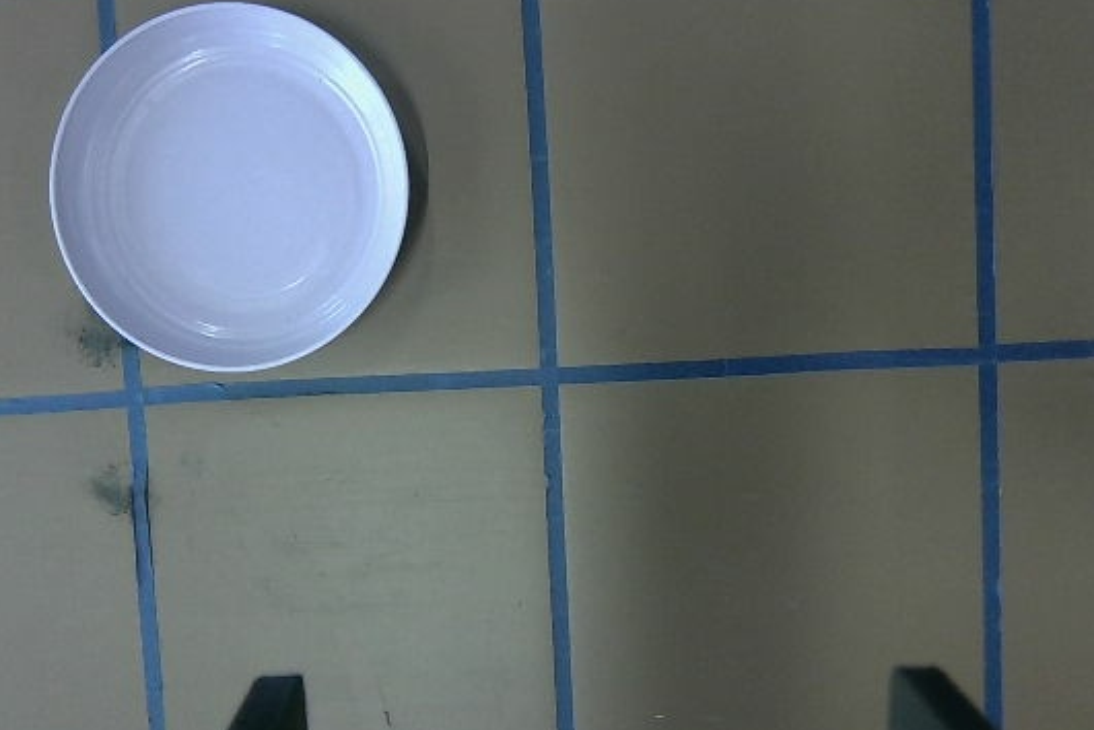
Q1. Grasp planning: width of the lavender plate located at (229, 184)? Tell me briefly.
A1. The true width of the lavender plate located at (229, 184) is 19.7cm.

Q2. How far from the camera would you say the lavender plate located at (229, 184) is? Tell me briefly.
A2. From the lens, the lavender plate located at (229, 184) is about 53.8cm away.

